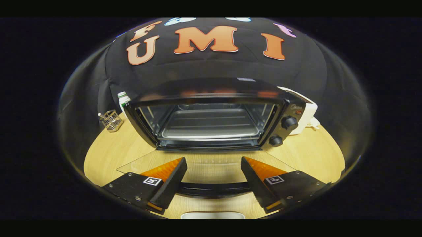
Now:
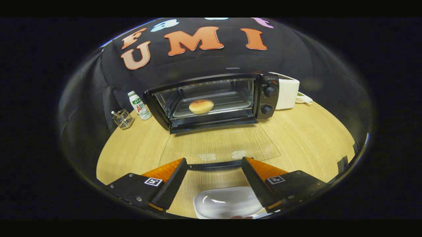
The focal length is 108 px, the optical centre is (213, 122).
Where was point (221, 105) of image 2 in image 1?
[222, 127]
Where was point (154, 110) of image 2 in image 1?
[138, 126]
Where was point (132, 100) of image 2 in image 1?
[121, 102]
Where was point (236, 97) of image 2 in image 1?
[241, 118]
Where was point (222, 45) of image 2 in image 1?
[236, 49]
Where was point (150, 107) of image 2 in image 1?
[135, 121]
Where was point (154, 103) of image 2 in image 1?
[138, 118]
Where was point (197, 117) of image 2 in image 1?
[190, 141]
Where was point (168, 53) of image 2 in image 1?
[175, 51]
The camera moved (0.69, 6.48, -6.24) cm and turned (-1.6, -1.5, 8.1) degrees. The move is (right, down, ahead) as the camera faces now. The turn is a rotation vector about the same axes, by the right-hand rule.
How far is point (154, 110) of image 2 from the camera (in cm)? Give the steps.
Same point in image 1: (138, 126)
Lens distortion: too large to triangulate
Estimated depth ≈ 27.0 cm
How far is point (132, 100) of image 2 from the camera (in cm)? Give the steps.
Same point in image 1: (121, 102)
Lens distortion: too large to triangulate
Estimated depth ≈ 39.4 cm
